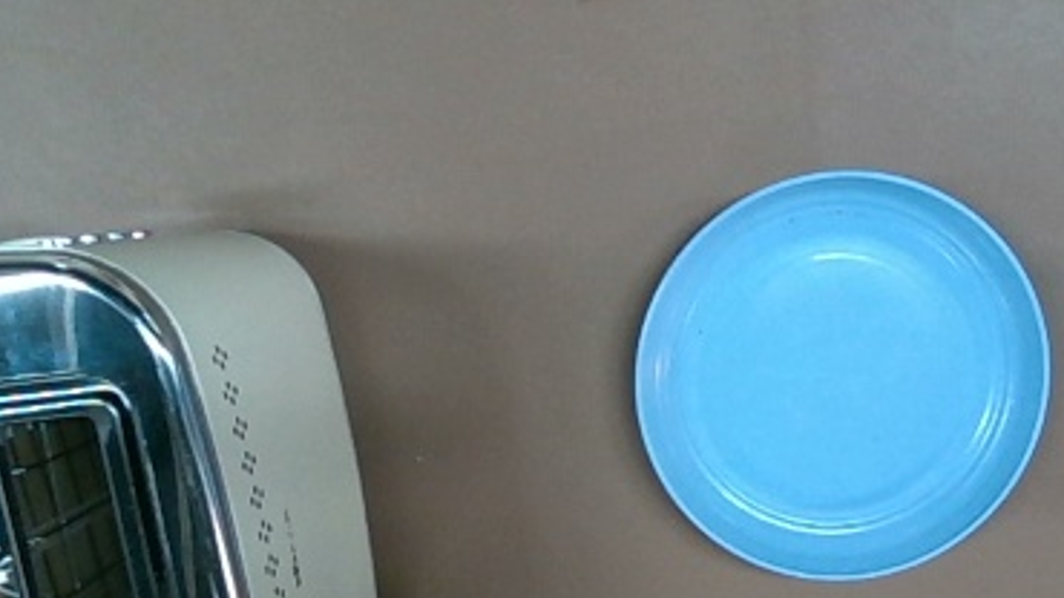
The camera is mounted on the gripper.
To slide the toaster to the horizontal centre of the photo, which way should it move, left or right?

right

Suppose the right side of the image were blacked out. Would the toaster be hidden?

no

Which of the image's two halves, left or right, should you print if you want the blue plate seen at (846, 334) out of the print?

left

